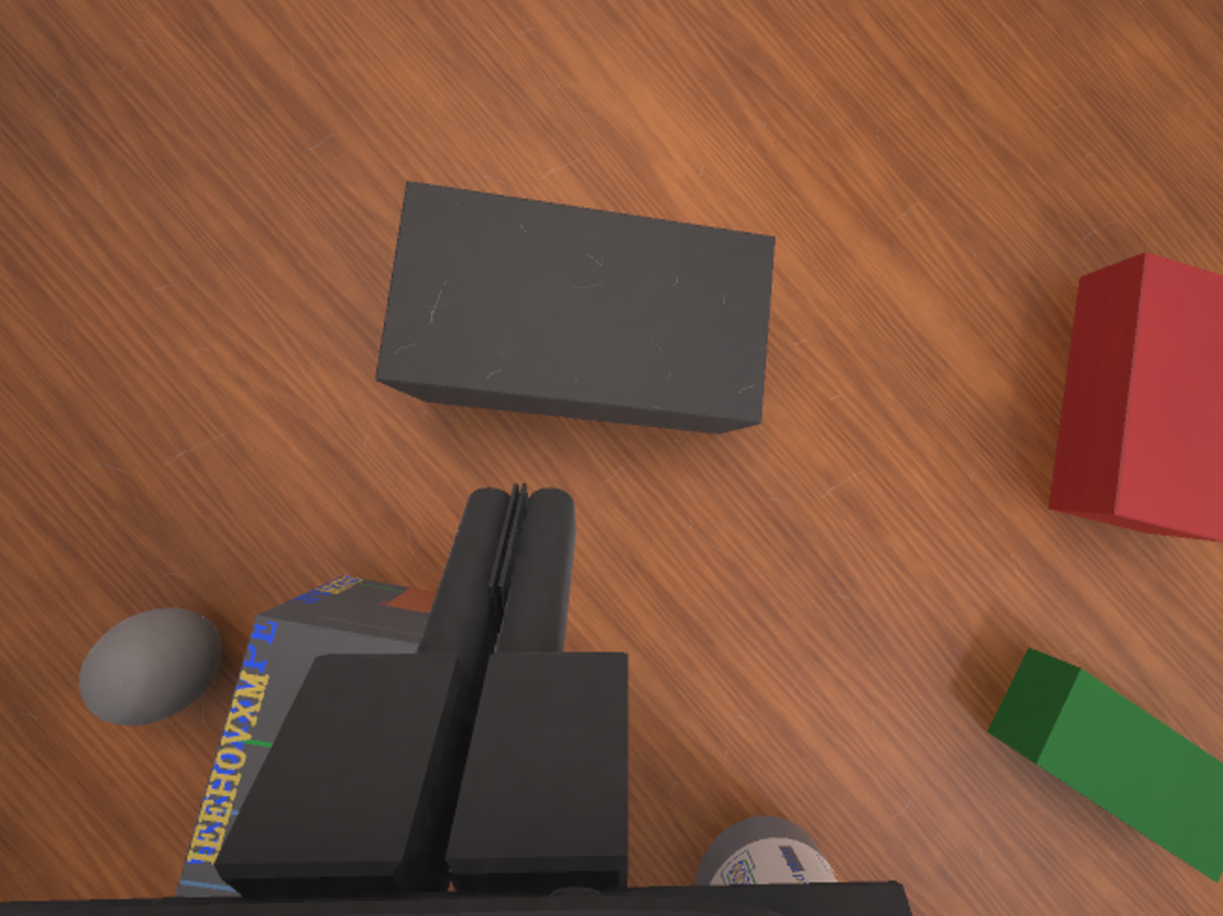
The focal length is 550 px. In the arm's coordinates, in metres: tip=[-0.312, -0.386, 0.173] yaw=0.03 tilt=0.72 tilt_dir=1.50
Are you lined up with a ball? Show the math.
Ball: at (150, 665)
Spot straight below the gripper: (553, 488)
Error right in the picture ≈ -0.136 m
Error up in the picture ≈ -0.059 m
Picture right, in the arm's axes = (cos(yaw), sin(yaw)) = (cos(0.03), sin(0.03)) = (1.000, 0.030)
Picture up, in the arm's axes = (-sin(yaw), cos(yaw)) = (-0.030, 1.000)
Move = error right × picture right + error up × picture up = -0.136 × (1.000, 0.030) + (-0.059) × (-0.030, 1.000) = (-0.134, -0.063) m
Target = tip + move = (-0.312, -0.386) + (-0.134, -0.063) = (-0.446, -0.449) m
Distance to move = √((-0.134)² + (-0.063)²) = 0.148 m
Lined up (within 0.02 m)? 0.148 ≥ 0.02, so no
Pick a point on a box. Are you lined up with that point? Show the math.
Box: at (575, 311)
Spot straight below the gripper: (553, 488)
Error right in the picture ≈ 0.009 m
Error up in the picture ≈ 0.064 m
Picture right, in the arm's axes = (cos(yaw), sin(yaw)) = (cos(0.03), sin(0.03)) = (1.000, 0.030)
Picture up, in the arm's axes = (-sin(yaw), cos(yaw)) = (-0.030, 1.000)
Move = error right × picture right + error up × picture up = 0.009 × (1.000, 0.030) + 0.064 × (-0.030, 1.000) = (0.007, 0.064) m
Target = tip + move = (-0.312, -0.386) + (0.007, 0.064) = (-0.305, -0.322) m
Distance to move = √(0.007² + 0.064²) = 0.064 m
Lined up (within 0.02 m)? 0.064 ≥ 0.02, so no
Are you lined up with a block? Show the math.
Block: at (1152, 398)
Spot straight below the gripper: (553, 488)
Error right in the picture ≈ 0.269 m
Error up in the picture ≈ 0.041 m
Picture right, in the arm's axes = (cos(yaw), sin(yaw)) = (cos(0.03), sin(0.03)) = (1.000, 0.030)
Picture up, in the arm's axes = (-sin(yaw), cos(yaw)) = (-0.030, 1.000)
Move = error right × picture right + error up × picture up = 0.269 × (1.000, 0.030) + 0.041 × (-0.030, 1.000) = (0.268, 0.049) m
Target = tip + move = (-0.312, -0.386) + (0.268, 0.049) = (-0.044, -0.337) m
Distance to move = √(0.268² + 0.049²) = 0.272 m
Lined up (within 0.02 m)? 0.272 ≥ 0.02, so no
